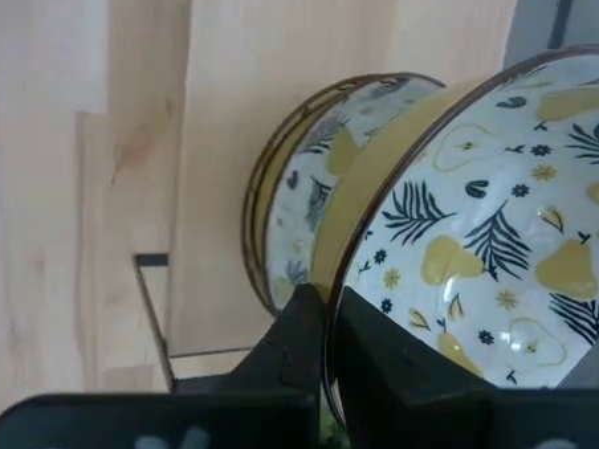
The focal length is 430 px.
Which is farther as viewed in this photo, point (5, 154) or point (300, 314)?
point (5, 154)

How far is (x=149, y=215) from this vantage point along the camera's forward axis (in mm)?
340

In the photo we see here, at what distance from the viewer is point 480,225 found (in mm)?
159

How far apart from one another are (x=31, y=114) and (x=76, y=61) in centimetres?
4.8

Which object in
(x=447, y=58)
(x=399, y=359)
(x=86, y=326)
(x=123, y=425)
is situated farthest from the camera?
(x=86, y=326)

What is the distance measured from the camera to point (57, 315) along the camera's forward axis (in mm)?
327

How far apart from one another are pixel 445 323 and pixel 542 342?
33 mm

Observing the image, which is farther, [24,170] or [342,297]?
[24,170]

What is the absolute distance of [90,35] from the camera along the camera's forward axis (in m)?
0.291

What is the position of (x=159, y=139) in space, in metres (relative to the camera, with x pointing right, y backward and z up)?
(-0.108, -0.329, 0.066)

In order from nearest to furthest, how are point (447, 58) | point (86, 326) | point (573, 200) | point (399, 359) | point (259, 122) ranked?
point (399, 359), point (573, 200), point (259, 122), point (447, 58), point (86, 326)

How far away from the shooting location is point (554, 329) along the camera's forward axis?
15.6cm

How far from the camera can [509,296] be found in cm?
16.2

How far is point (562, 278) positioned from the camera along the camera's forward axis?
0.519ft

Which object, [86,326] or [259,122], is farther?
[86,326]

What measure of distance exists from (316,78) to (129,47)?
17.0 centimetres

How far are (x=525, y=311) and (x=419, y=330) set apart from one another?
0.040 meters

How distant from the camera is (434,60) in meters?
0.241

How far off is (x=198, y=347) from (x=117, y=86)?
0.663 ft

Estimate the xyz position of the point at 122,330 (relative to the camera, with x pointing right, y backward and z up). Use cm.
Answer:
(-14.8, -35.3, -8.9)

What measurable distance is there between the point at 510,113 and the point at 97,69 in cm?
27.4

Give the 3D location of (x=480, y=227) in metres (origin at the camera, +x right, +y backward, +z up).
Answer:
(0.066, -0.159, -0.001)

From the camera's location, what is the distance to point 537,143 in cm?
14.5
